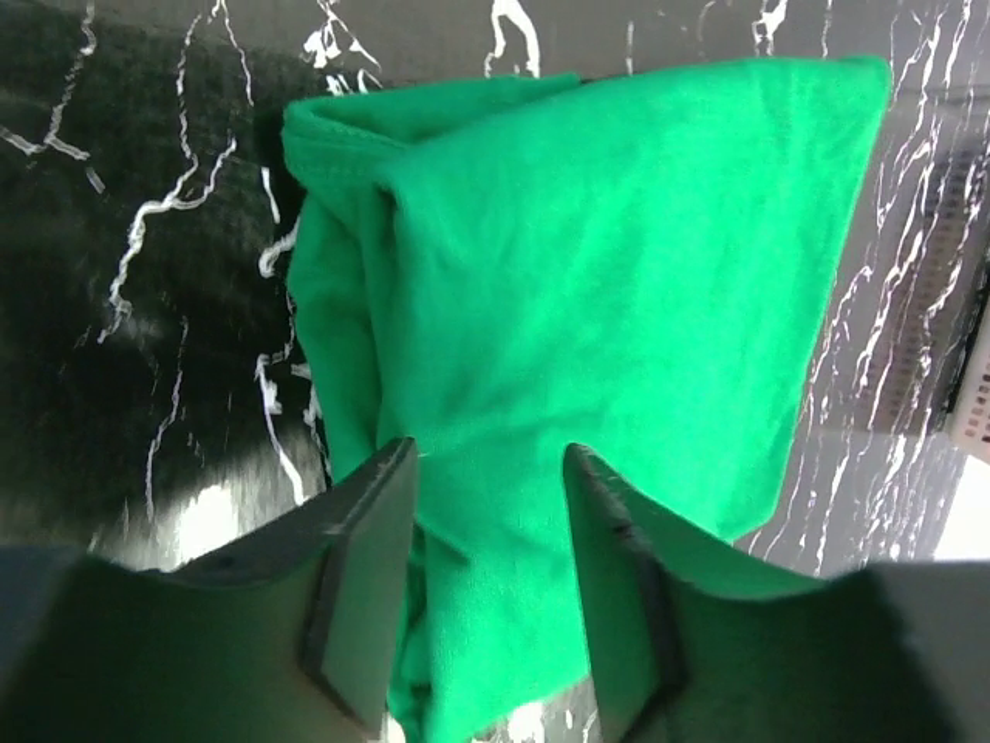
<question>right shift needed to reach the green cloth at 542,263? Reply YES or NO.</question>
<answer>YES</answer>
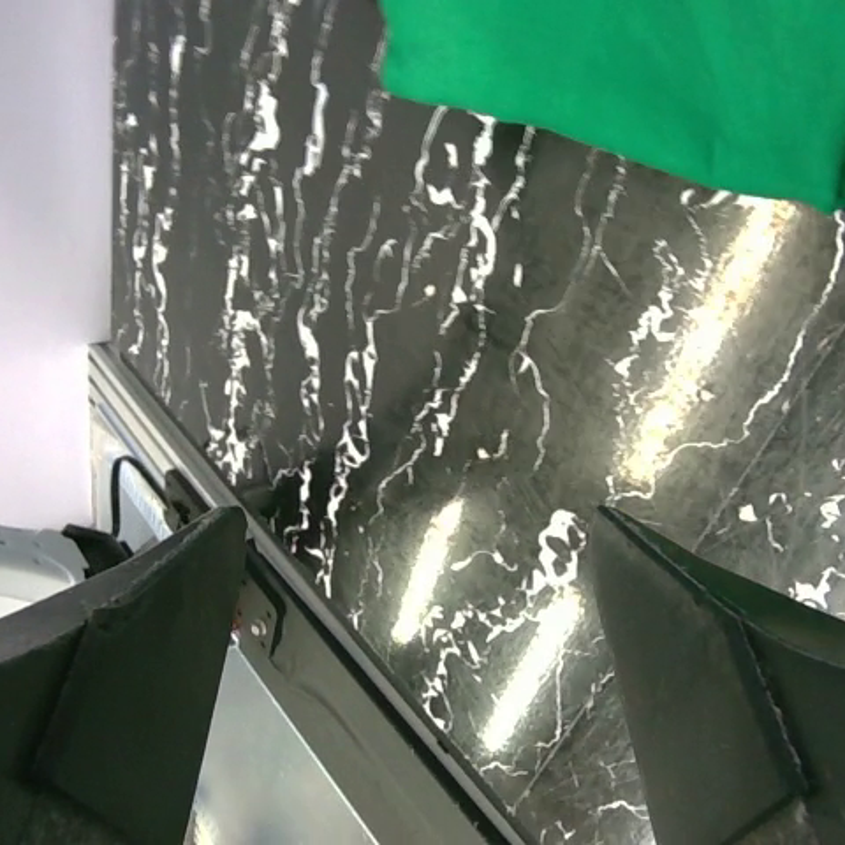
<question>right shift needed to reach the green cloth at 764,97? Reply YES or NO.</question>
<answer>YES</answer>
